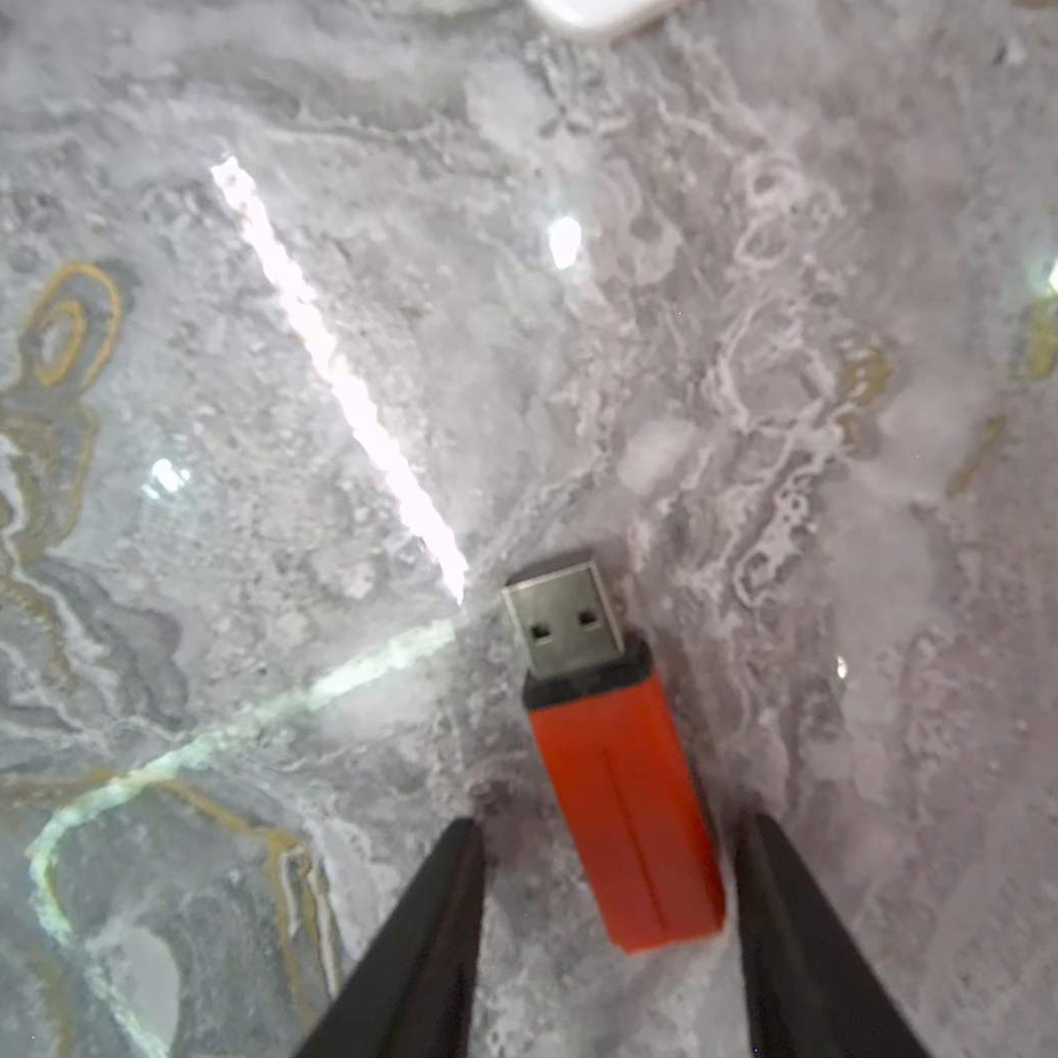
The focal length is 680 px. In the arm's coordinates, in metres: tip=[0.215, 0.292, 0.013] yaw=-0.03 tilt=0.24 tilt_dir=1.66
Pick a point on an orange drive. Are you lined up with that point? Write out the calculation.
Orange drive: pixel (615, 758)
Going straight down, the gripper lands at: (607, 859)
Offset right in the image ~ 0.001 m
Offset up in the image ~ 0.019 m
Image right, in the arm's axes = (cos(yaw), sin(yaw)) = (cos(-0.03), sin(-0.03)) = (1.000, -0.030)
Image up, in the arm's axes = (-sin(yaw), cos(yaw)) = (0.030, 1.000)
Move = offset right * image right + offset up * image up = 0.001 * (1.000, -0.030) + 0.019 * (0.030, 1.000) = (0.002, 0.019) m
Goal = tip + move = (0.215, 0.292) + (0.002, 0.019) = (0.217, 0.311) m
Length of the move = sqrt(0.002**2 + 0.019**2) = 0.019 m
Lined up (within 0.02 m)? 0.019 < 0.02, so yes
